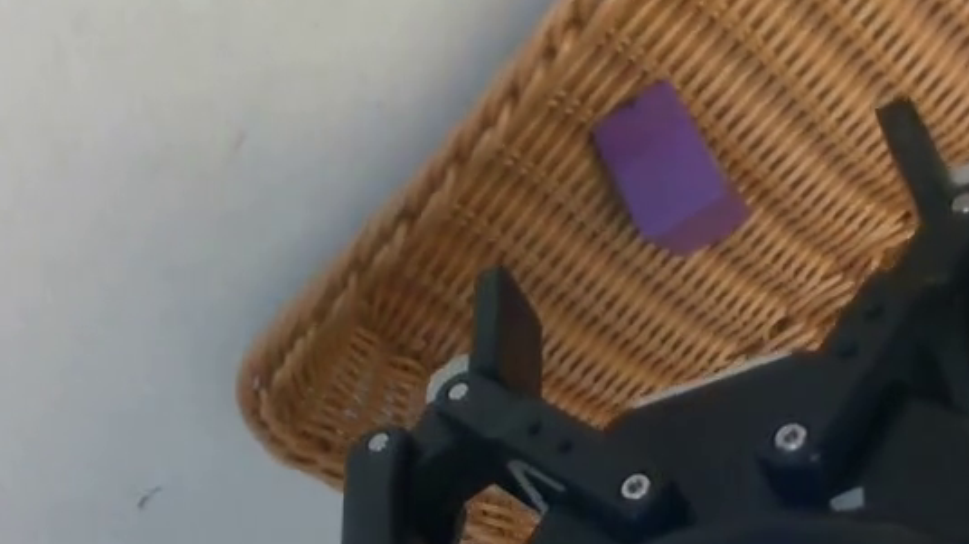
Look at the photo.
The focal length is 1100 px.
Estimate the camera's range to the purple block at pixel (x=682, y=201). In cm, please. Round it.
35 centimeters from the camera.
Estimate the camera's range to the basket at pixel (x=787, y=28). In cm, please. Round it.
35 centimeters from the camera.
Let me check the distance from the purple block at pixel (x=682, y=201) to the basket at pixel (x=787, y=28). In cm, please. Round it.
~6 centimeters
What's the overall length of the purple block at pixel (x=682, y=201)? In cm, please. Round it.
Roughly 6 centimeters at its longest.
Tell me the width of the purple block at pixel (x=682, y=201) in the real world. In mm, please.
About 31 millimeters.
